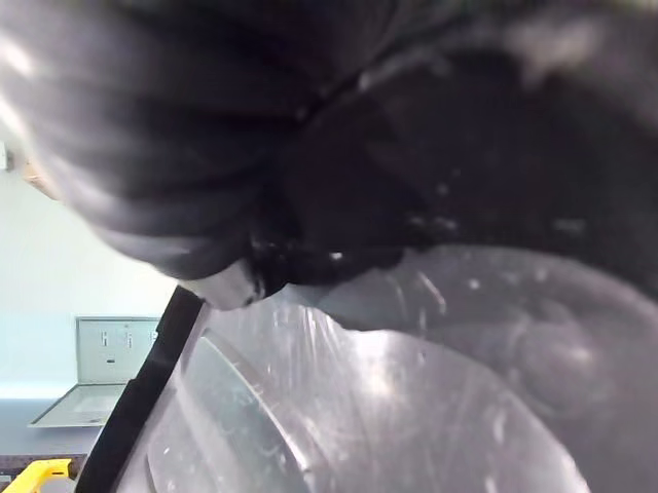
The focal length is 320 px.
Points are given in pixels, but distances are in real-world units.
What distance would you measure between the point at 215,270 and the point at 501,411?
73 mm

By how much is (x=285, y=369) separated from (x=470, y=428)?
0.183ft

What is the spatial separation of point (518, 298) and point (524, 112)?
1.62 inches

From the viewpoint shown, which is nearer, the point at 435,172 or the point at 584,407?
the point at 584,407

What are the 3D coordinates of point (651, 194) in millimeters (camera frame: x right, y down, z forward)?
(66, -13, 62)

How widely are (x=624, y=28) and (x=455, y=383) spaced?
79 mm

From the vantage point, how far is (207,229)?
77 millimetres

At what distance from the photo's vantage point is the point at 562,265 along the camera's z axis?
6.8cm

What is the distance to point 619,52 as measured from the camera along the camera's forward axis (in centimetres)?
6.3

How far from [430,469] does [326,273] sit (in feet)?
0.176

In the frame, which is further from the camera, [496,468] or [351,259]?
[351,259]

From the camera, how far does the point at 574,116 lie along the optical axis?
2.68 inches

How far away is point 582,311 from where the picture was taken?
0.063m

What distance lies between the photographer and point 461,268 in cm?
7.9

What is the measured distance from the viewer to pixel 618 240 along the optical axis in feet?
0.208

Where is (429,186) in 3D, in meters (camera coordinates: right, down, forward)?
(0.029, -0.019, 0.082)

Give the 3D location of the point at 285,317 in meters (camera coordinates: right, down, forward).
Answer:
(-0.009, 0.019, 0.111)

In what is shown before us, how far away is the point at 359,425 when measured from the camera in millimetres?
81

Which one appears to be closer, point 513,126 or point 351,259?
point 513,126

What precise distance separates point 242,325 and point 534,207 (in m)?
0.104

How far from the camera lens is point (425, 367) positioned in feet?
0.249
